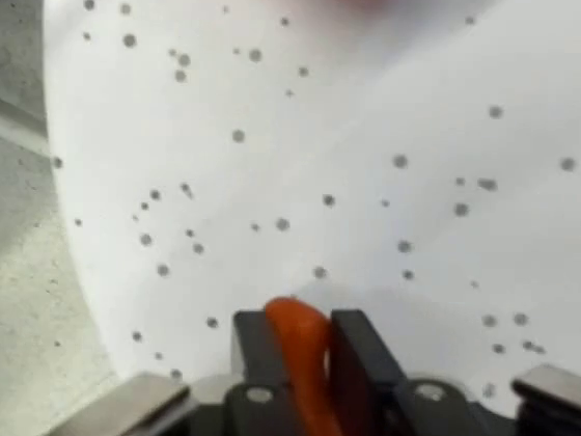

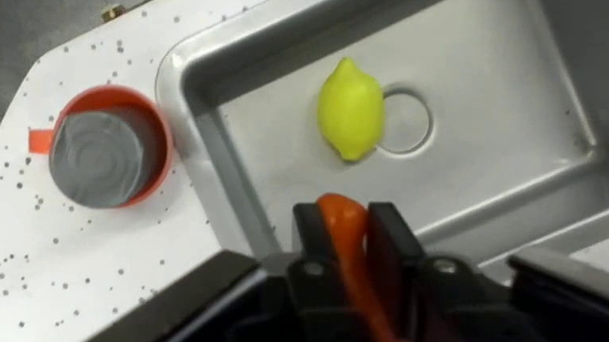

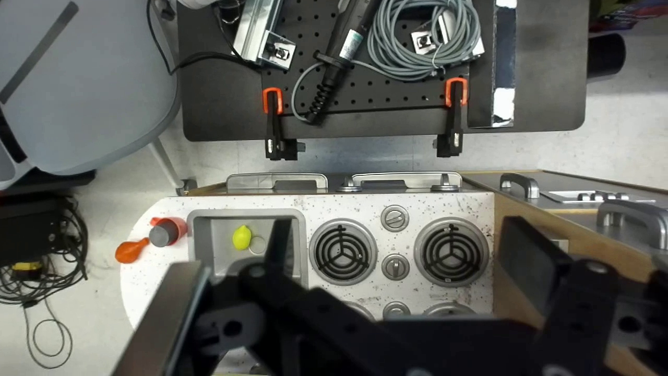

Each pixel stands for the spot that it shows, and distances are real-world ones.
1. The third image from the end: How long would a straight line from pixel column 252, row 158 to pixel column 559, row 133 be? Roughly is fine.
3 in
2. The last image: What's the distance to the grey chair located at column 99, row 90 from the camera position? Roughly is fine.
36 in
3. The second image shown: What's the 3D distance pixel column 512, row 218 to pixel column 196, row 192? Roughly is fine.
7 in
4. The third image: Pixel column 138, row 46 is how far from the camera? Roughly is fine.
35 in
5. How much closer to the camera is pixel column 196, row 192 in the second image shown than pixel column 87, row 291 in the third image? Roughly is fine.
47 in
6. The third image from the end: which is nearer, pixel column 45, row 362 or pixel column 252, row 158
Pixel column 252, row 158
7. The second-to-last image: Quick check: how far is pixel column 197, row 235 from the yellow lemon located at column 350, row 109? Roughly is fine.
4 in
